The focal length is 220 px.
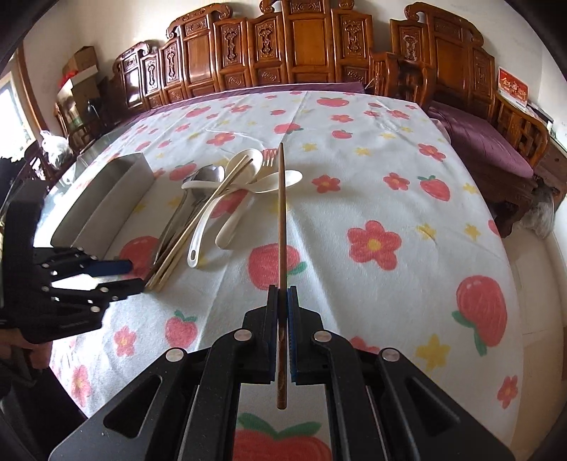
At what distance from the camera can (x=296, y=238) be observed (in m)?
0.212

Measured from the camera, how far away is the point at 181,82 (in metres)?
1.093

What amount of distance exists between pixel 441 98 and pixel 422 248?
48.37 inches

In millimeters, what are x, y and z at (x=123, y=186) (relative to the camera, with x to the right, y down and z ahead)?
(-232, -77, 251)

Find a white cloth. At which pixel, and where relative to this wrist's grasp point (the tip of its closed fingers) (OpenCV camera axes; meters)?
(372,184), offset (0.110, -0.104, 0.119)

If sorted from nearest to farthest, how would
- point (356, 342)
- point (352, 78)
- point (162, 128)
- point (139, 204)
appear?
point (356, 342)
point (139, 204)
point (162, 128)
point (352, 78)

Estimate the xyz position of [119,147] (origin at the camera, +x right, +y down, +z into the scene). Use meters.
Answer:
(-0.519, -0.292, 0.506)

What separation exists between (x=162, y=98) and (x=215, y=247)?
165.2cm

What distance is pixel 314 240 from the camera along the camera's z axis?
20.8 centimetres

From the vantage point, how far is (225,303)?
179 millimetres

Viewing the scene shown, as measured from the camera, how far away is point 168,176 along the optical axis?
1.048 feet

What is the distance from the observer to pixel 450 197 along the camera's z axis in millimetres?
223

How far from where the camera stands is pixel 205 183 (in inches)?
9.99

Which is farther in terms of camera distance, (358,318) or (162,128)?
(162,128)

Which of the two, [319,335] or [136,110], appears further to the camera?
[136,110]

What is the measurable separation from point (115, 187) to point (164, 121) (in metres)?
0.453

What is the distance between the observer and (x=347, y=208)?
22.9 cm

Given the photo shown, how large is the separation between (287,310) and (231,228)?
13.7cm
